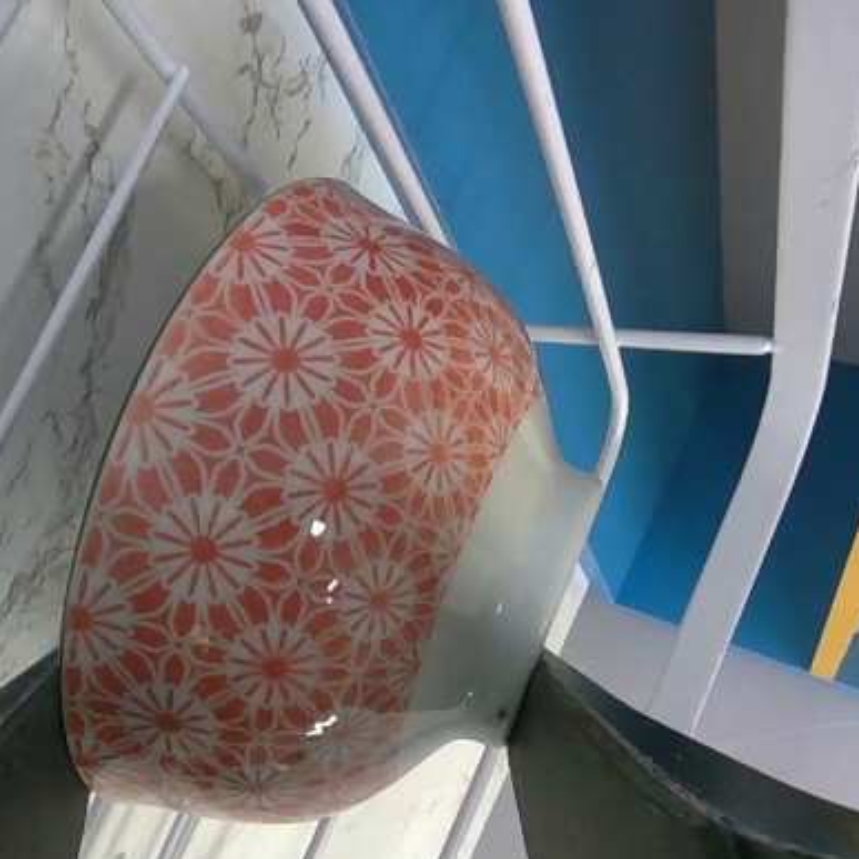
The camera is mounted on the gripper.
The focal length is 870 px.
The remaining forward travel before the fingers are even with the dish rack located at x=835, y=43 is 29 mm.
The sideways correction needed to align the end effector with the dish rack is 64 mm to the right.
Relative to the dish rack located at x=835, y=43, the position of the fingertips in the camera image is lower.
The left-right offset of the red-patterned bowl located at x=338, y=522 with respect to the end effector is 5 mm to the right.
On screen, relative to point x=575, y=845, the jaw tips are higher.
